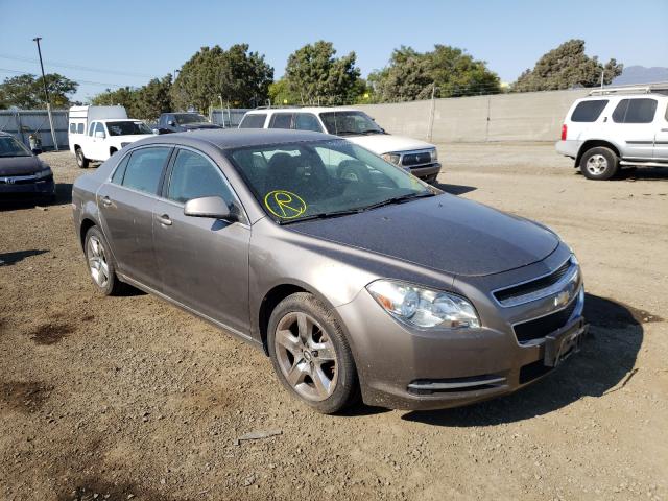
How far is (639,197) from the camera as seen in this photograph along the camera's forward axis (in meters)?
9.84

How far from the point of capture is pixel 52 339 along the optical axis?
14.1ft

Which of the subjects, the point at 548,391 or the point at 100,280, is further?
the point at 100,280

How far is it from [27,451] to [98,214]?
8.35ft

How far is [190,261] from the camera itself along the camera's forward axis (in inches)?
146

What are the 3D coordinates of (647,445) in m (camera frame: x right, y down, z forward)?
(1.64, 1.02, 2.70)

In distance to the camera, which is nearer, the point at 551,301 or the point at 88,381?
the point at 551,301

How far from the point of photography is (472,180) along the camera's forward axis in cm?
1314

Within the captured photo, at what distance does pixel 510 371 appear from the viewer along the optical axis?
2631mm

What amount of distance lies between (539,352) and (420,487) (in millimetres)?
914

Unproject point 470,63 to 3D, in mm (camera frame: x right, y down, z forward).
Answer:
(20774, -28575, 78688)

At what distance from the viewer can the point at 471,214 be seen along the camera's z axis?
3547 mm

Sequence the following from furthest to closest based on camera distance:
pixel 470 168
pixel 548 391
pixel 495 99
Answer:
pixel 495 99 → pixel 470 168 → pixel 548 391

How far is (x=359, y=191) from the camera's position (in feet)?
12.4

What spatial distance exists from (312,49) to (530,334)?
57344 millimetres

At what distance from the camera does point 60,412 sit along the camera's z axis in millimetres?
3244

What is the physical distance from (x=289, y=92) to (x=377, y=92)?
34.9 feet

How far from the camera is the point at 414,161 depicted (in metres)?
10.3

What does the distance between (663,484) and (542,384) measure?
913 mm

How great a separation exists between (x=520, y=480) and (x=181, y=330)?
9.63ft

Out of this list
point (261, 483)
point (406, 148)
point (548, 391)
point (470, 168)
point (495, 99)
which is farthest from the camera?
point (495, 99)

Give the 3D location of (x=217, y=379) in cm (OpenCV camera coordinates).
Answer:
(-80, 89, 357)

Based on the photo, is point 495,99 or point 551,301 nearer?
point 551,301
